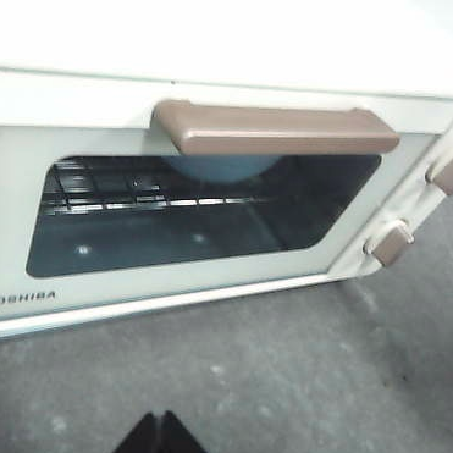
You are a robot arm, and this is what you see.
how much further forward from the fingertips to the handle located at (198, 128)
Use cm. A rough figure will do. Number only.
=> 14
need to line up on the handle, how much each way
Use cm. A rough figure will do.
=> right: 1; up: 5
